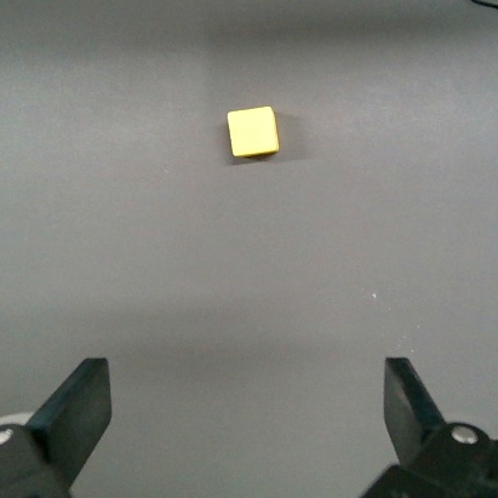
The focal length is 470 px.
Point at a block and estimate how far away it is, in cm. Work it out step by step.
Location: (252, 132)
Edges: (250, 108), (257, 158)
Size in the image = sqrt((257 - 250)**2 + (158 - 108)**2) = 50 px
Physical size ~ 5.7 cm
Depth = focal length * physical size / size in the image = 470 * 5.7 / 50 = 53.6 cm
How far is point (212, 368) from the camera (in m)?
0.604
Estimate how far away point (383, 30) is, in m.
0.552
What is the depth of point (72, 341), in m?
0.616
